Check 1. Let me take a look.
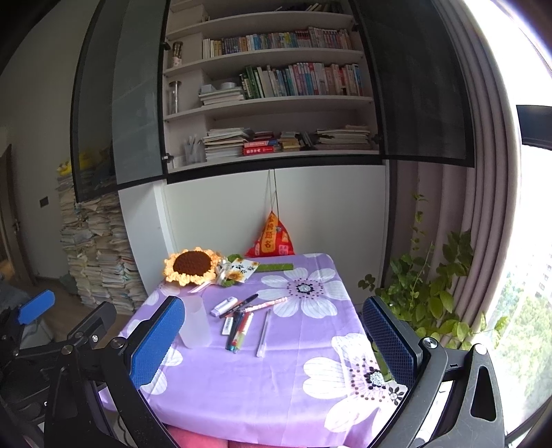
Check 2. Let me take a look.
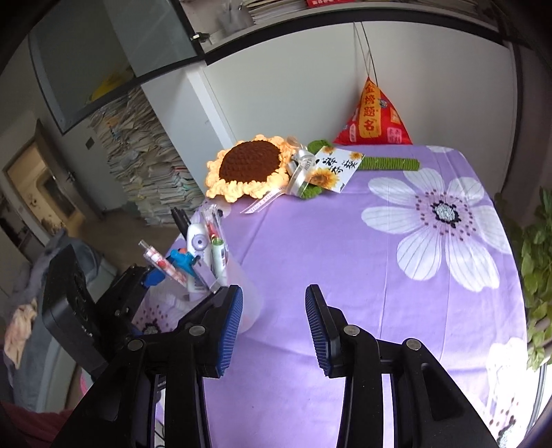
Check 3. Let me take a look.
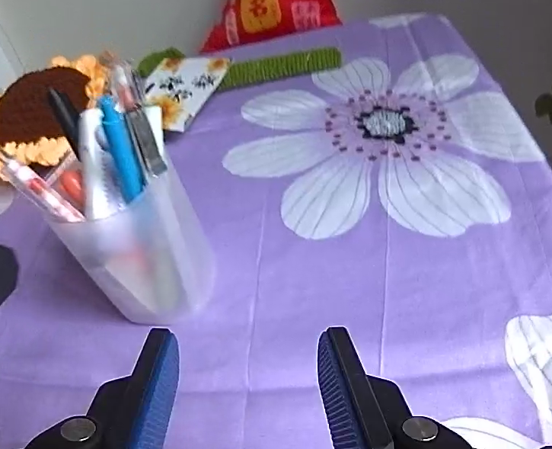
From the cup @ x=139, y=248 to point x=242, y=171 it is 14.8 centimeters.
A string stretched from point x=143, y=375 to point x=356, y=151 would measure 28.4 centimeters.
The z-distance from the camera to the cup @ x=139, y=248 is 23.5 centimeters.
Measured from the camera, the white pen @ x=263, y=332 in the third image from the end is 41.7 centimeters away.
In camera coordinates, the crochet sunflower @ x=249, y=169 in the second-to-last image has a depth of 36.9 centimeters.
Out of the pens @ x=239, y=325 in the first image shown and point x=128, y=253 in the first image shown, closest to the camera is the pens @ x=239, y=325 in the first image shown.
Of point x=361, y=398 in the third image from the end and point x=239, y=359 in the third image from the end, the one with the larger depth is point x=239, y=359 in the third image from the end.
